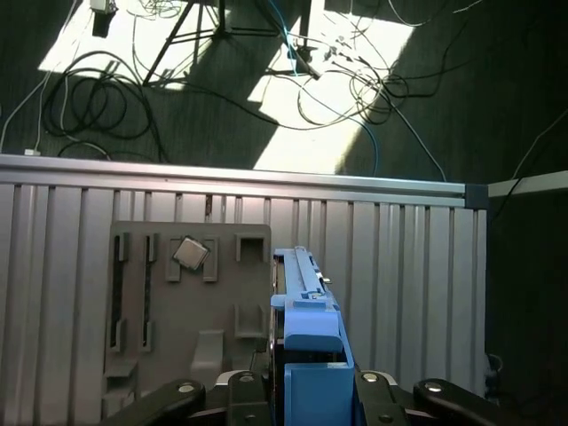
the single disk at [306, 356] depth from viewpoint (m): 0.113
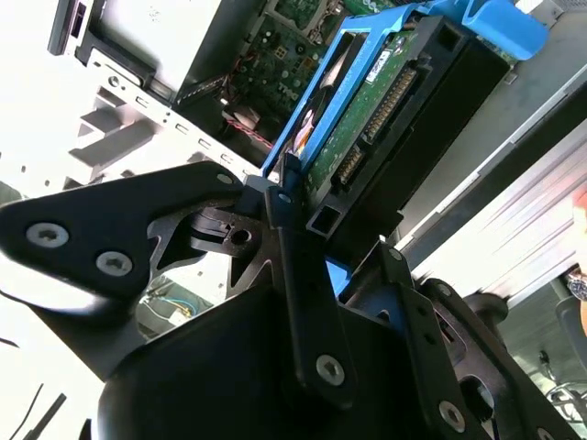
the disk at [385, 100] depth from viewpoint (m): 0.110
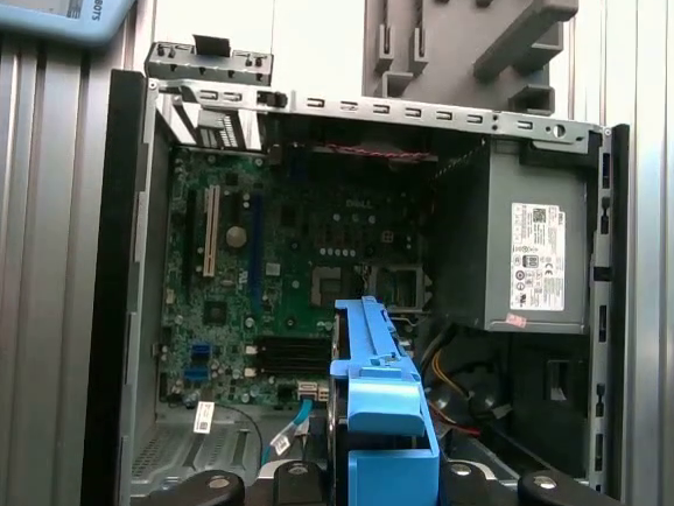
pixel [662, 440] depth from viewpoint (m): 0.509
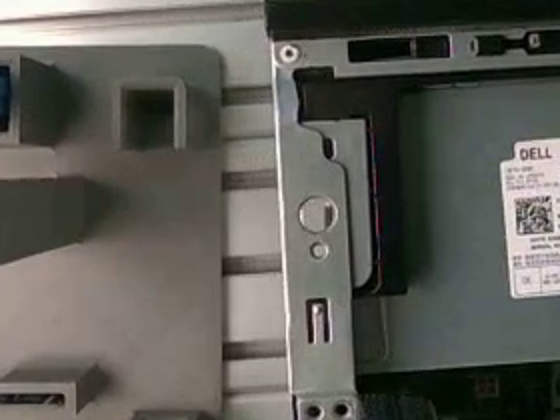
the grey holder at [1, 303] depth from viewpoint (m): 0.380
